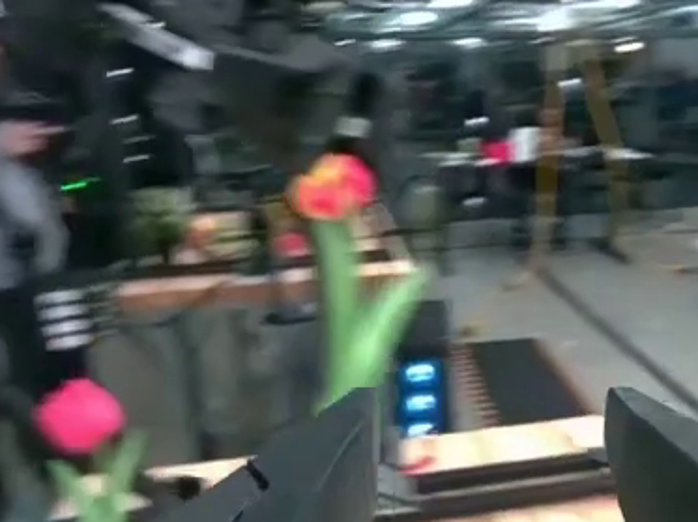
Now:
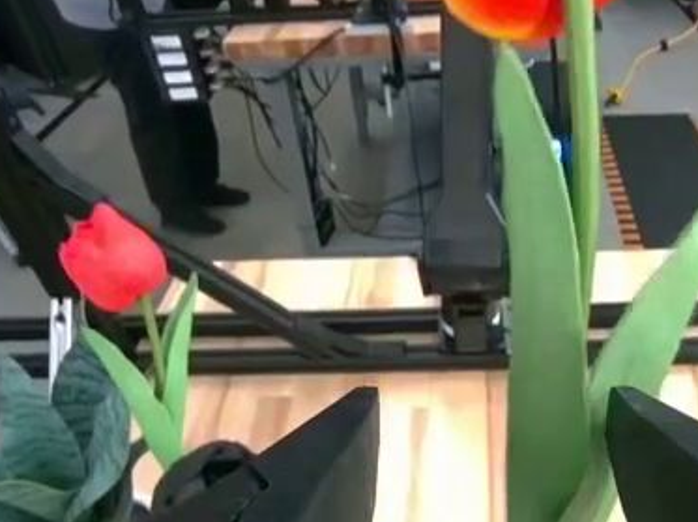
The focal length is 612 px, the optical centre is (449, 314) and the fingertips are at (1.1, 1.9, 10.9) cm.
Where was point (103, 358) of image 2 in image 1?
[60, 478]
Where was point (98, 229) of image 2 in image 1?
[76, 393]
